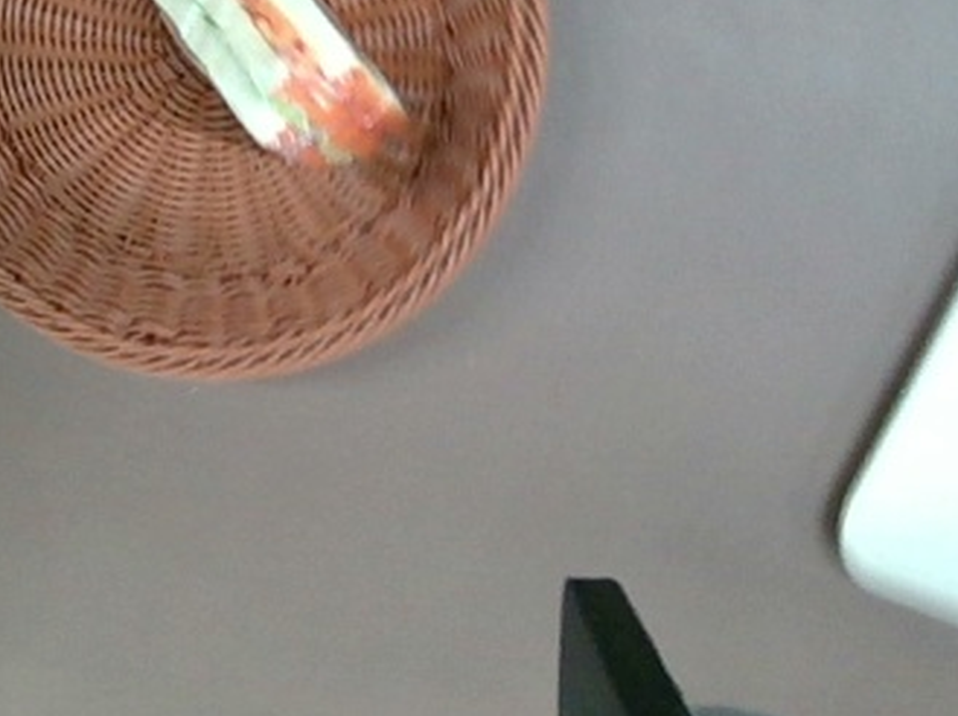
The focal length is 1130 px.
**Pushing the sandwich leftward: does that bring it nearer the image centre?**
no

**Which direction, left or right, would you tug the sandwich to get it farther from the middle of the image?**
left

